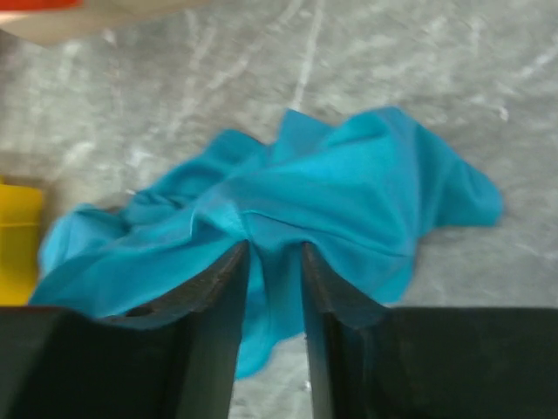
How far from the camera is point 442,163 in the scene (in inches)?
8.76

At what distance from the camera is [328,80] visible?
0.28 meters

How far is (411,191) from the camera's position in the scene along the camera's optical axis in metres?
0.19

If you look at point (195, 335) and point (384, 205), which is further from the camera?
point (384, 205)

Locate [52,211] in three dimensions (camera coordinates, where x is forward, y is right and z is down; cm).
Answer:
(36.8, -25.3, 0.4)

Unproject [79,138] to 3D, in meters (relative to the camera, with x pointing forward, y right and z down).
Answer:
(0.357, -0.216, -0.073)

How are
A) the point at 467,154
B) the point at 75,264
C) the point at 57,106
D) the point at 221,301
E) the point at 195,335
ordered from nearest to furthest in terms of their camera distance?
1. the point at 195,335
2. the point at 221,301
3. the point at 75,264
4. the point at 467,154
5. the point at 57,106

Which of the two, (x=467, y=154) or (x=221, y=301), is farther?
(x=467, y=154)

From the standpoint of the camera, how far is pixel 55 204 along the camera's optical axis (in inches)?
14.43

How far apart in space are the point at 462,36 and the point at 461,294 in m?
0.19

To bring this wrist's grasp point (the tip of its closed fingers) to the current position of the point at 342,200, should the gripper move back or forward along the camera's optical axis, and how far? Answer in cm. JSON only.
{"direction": "forward", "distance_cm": 3.4}

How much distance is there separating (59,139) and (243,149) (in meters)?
0.22

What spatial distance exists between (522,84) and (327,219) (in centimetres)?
18.7

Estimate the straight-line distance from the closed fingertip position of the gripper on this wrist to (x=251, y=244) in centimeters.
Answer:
2.2

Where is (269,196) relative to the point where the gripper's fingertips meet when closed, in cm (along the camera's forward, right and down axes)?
(3.8, -0.3, -2.4)

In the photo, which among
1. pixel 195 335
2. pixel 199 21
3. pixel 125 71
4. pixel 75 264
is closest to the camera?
pixel 195 335

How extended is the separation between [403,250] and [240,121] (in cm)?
18.8

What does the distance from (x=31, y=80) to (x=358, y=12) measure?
0.35 metres

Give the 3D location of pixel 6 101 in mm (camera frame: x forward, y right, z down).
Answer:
(385, -318, -120)

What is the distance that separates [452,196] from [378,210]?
8.3 cm

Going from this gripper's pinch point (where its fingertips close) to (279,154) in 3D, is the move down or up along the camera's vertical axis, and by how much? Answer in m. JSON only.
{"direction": "up", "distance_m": 0.055}

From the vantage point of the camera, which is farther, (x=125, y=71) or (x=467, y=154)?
(x=125, y=71)

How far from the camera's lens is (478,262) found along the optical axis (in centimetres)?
25.2

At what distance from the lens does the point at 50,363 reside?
0.03 meters

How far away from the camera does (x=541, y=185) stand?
0.789 feet

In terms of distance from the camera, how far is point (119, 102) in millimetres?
342

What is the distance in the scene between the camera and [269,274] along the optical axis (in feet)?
0.56
